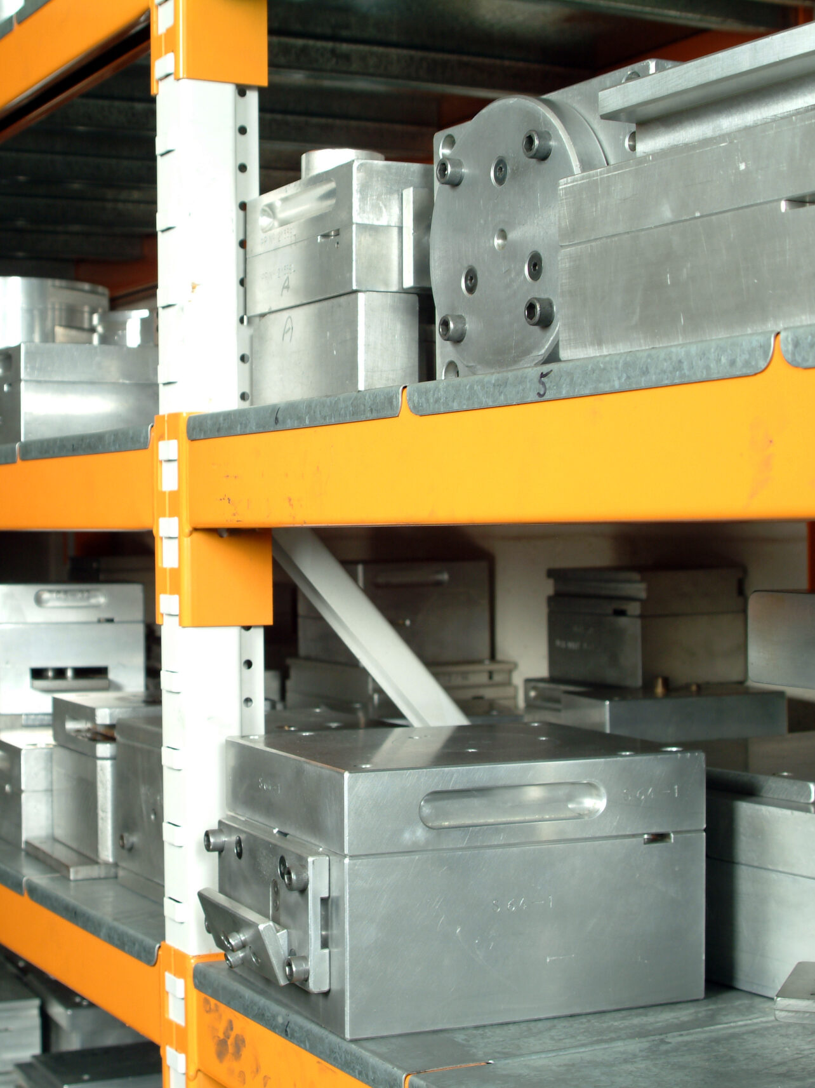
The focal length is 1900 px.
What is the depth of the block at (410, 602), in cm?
189.1
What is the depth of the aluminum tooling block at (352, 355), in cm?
113.3
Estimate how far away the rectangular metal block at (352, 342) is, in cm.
113.3
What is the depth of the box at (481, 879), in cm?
116.8
